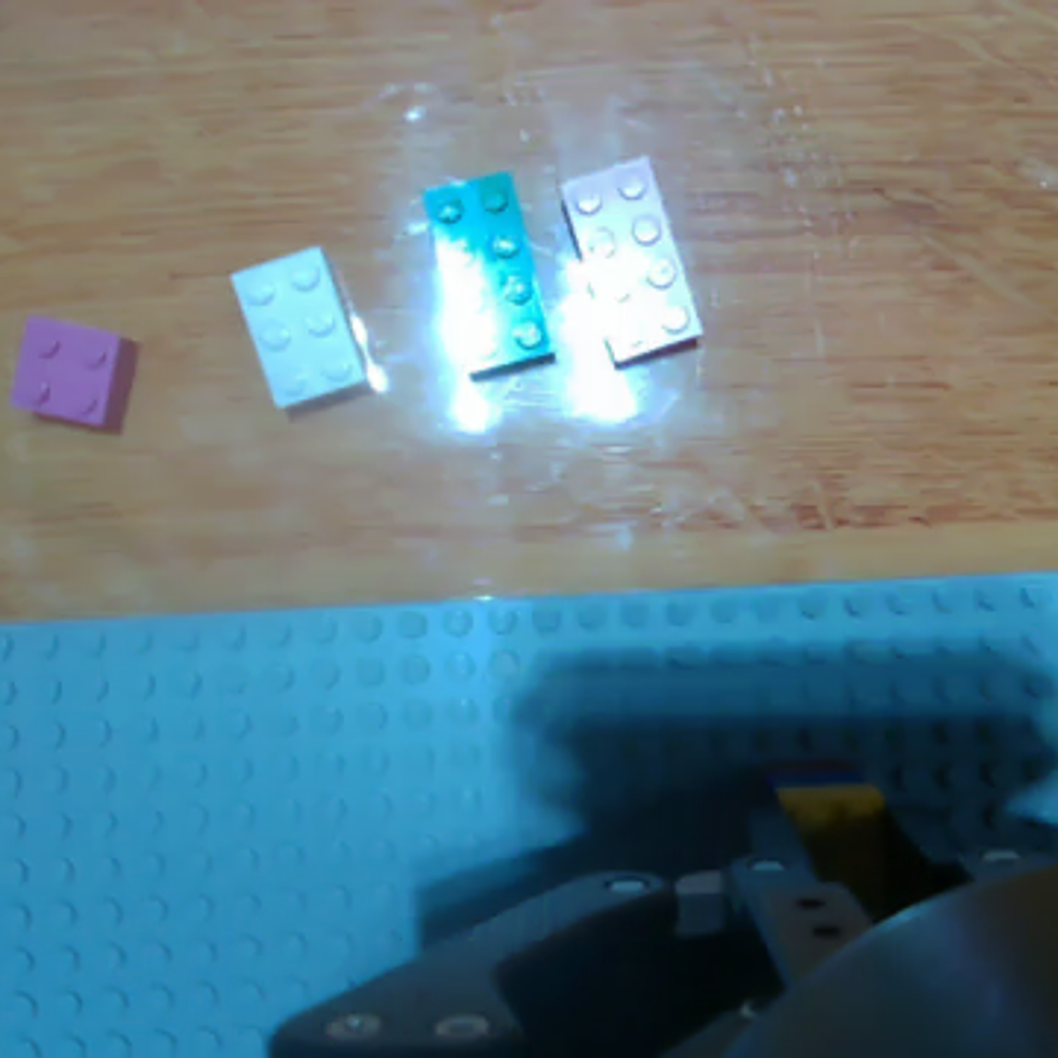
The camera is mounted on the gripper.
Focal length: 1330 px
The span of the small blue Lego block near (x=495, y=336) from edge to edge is 0.6 inches.
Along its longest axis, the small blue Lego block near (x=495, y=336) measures 1.3 inches.
